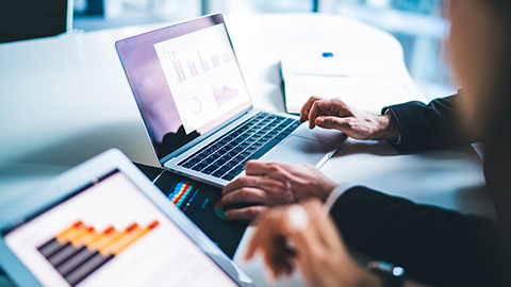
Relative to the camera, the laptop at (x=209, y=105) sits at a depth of 89 cm.
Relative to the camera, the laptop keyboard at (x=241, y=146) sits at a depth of 85 cm.
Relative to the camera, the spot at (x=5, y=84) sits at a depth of 107 cm.
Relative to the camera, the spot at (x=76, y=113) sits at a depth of 96 cm.
